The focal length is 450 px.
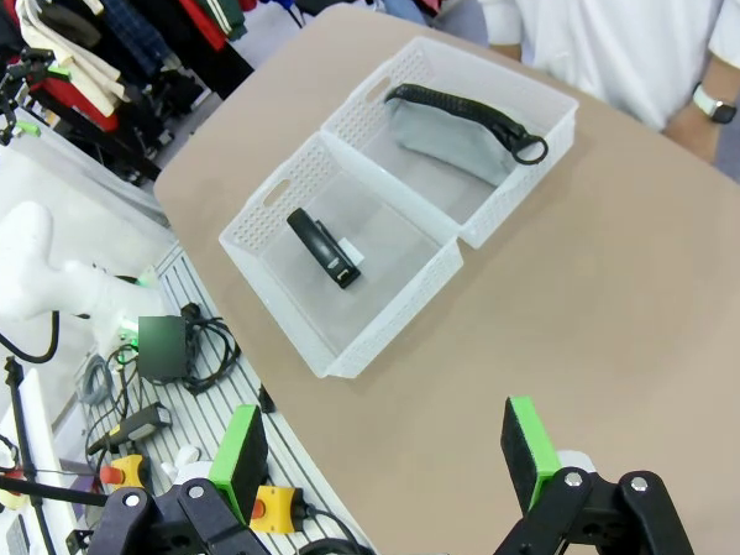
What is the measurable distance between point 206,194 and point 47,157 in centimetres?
131.4

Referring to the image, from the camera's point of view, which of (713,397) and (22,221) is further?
(22,221)

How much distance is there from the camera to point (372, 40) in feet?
2.559

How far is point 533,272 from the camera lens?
482 millimetres

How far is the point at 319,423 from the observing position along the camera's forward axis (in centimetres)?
52.5

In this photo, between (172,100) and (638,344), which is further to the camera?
(172,100)

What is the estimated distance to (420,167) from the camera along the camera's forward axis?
0.605 m

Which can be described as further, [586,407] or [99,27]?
[99,27]

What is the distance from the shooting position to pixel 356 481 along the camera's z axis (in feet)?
1.563

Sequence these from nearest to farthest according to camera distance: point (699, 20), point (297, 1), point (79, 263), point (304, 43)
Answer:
point (699, 20) < point (79, 263) < point (304, 43) < point (297, 1)

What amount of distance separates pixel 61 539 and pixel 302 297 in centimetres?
80.8

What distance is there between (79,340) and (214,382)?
1703 mm

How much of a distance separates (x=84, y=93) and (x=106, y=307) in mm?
1234

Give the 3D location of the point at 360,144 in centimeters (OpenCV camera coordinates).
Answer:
(-1.5, -20.2, 66.3)

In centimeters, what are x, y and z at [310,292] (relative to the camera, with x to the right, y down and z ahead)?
(-8.0, 2.0, 60.4)

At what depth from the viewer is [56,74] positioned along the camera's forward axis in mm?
478

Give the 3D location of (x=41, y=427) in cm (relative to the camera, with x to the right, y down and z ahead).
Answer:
(-77.5, 34.7, 81.4)

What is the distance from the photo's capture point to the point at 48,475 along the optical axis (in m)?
0.743

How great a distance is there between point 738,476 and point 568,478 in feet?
1.318

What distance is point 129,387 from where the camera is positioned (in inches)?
34.96

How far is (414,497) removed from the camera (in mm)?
441

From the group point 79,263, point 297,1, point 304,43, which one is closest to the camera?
point 79,263

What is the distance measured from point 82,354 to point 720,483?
2551 millimetres
